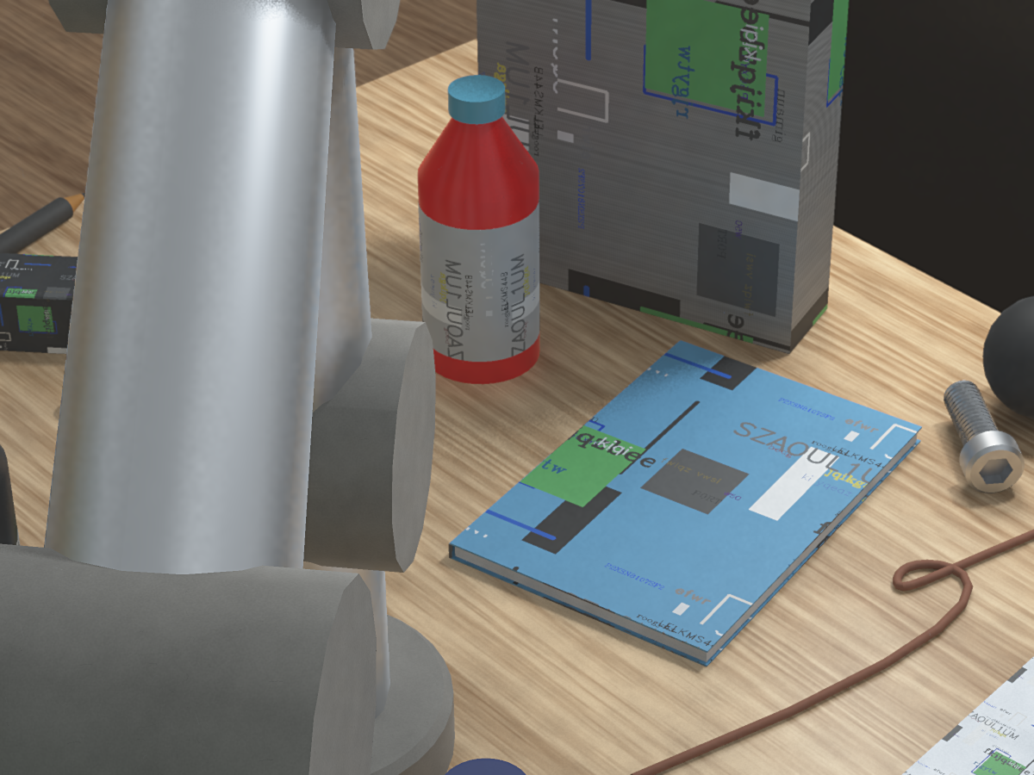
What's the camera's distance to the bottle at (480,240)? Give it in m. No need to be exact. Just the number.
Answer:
1.4
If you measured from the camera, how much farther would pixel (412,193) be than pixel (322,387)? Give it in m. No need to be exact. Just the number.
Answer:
0.6
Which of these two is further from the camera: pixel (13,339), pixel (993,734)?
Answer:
pixel (13,339)
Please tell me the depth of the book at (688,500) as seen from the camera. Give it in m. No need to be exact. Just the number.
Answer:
1.3
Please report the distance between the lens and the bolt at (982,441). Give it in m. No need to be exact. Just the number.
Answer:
1.3
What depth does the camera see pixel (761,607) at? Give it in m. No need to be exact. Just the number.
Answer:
1.3
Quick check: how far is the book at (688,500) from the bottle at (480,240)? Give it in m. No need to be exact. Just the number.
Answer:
0.2
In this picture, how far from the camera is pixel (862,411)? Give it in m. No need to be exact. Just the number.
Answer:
1.4
